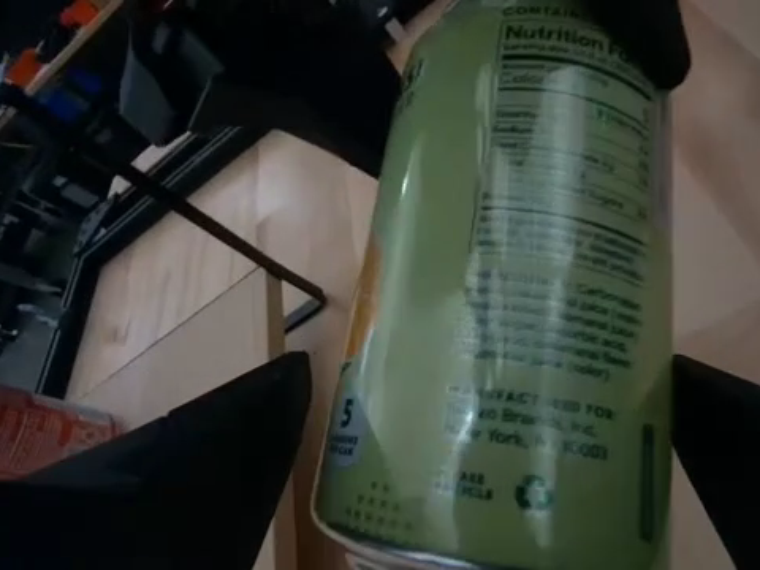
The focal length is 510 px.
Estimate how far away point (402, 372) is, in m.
0.085
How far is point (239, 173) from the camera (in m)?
0.477
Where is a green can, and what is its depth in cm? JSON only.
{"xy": [497, 456], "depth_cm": 7.7}
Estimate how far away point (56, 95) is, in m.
2.259
